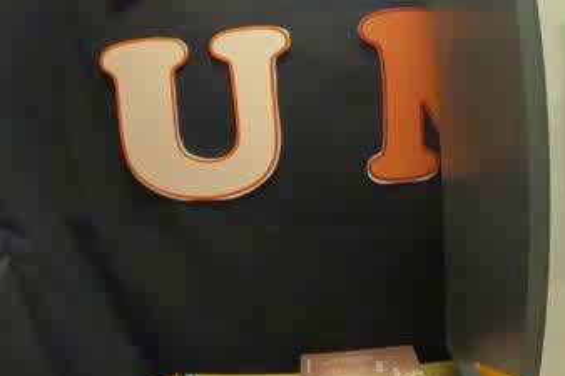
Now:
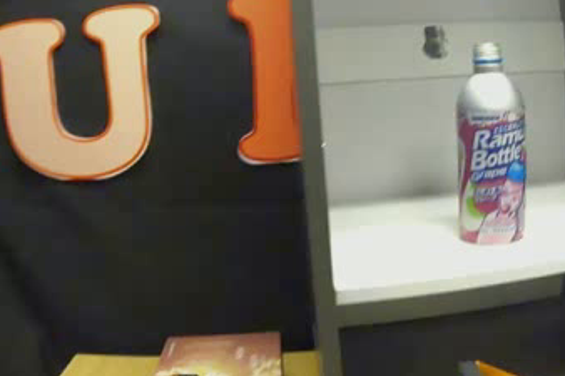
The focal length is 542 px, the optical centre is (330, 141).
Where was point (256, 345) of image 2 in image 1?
[394, 358]
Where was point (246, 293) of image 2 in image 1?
[378, 309]
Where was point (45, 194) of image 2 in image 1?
[160, 215]
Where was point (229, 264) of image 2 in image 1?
[355, 283]
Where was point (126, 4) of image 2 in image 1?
[255, 25]
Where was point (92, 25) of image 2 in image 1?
[219, 46]
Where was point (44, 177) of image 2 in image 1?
[163, 198]
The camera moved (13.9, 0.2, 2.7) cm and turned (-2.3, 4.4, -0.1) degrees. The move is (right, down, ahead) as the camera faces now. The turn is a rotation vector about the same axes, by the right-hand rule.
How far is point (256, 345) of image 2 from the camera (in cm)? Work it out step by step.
In image 1: (394, 358)
Lens distortion: too large to triangulate
Depth by eye ≈ 69.7 cm
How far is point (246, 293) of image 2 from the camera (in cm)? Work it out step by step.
In image 1: (378, 309)
Lens distortion: too large to triangulate
Depth by eye ≈ 87.4 cm
